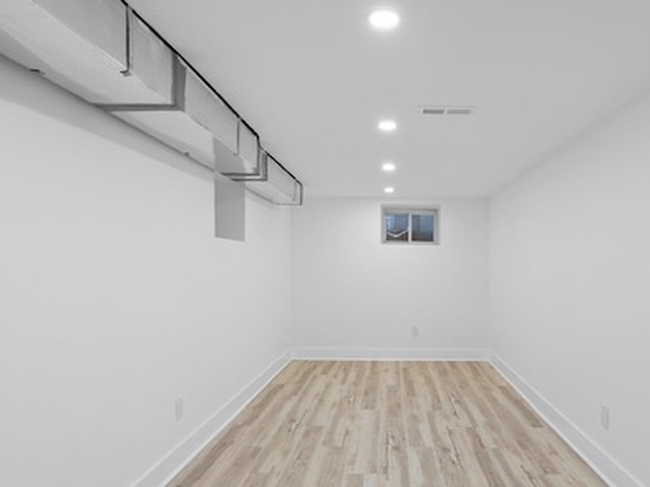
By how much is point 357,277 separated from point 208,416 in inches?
130

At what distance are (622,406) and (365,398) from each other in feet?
8.49

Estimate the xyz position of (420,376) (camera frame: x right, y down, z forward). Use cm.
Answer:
(123, 170, 522)

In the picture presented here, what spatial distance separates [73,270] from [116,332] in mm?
447

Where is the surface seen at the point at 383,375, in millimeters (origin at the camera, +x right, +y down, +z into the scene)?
(784, 1698, 5354)

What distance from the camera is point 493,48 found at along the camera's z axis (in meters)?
1.92

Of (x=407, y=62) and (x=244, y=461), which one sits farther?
(x=244, y=461)

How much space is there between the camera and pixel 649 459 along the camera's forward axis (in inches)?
79.4

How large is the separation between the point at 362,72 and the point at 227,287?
2406 mm

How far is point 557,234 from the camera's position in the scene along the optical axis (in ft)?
11.6

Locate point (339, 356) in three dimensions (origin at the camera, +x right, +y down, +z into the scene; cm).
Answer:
(26, 170, 634)

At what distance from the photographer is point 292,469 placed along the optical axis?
289 cm

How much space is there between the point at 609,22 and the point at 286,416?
12.2ft

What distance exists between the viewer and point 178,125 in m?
2.44

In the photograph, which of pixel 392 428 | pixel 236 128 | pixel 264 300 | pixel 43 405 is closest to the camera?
pixel 43 405

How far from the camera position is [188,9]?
6.12 feet

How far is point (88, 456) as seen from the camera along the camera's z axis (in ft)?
7.14

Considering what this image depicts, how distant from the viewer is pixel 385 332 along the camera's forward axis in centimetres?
627

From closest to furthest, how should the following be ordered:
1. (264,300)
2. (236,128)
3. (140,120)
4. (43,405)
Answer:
(43,405) → (140,120) → (236,128) → (264,300)

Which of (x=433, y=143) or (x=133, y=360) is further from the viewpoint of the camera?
(x=433, y=143)

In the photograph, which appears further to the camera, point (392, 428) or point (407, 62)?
point (392, 428)

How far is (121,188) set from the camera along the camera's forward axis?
249 centimetres

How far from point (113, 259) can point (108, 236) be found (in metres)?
0.12
